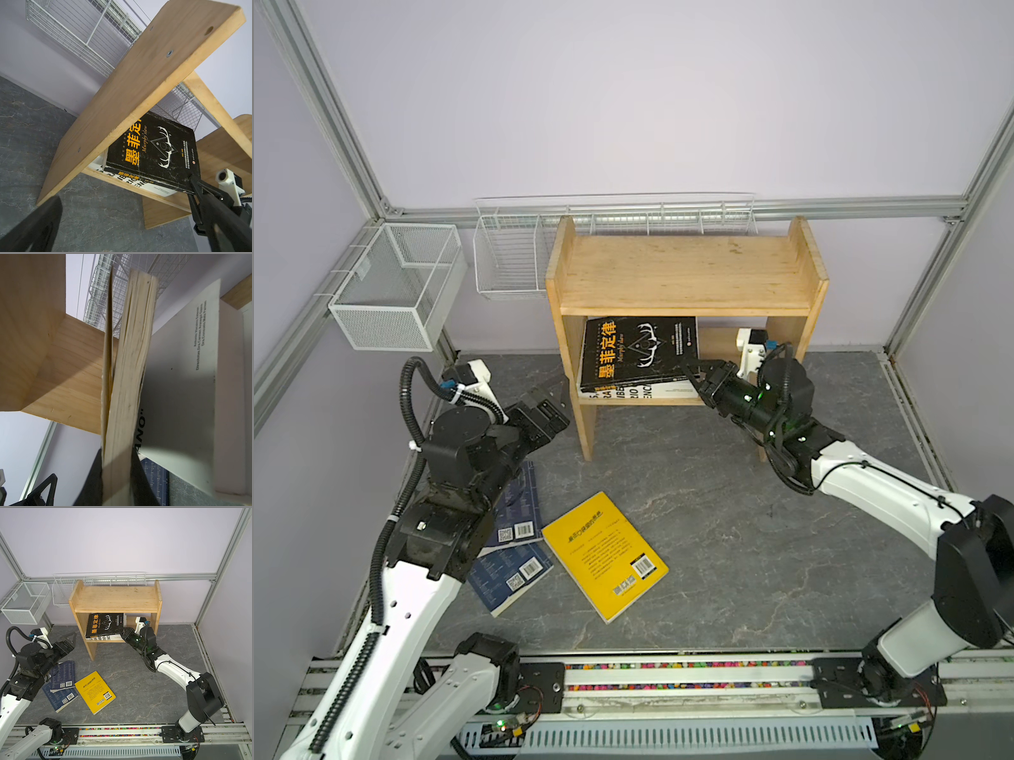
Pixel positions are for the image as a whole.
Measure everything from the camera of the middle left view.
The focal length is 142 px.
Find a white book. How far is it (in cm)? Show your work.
Location: (184, 384)
Opposite edges: (191, 301), (200, 490)
Size in pixels = √((200 - 191)² + (490 - 301)²) = 189 px
True size ≈ 15.3 cm
Depth = focal length · true size / size in pixels = 142 · 15.3 / 189 = 11.5 cm
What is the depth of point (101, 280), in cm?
37.5
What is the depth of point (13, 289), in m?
0.12
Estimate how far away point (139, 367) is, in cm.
7.0
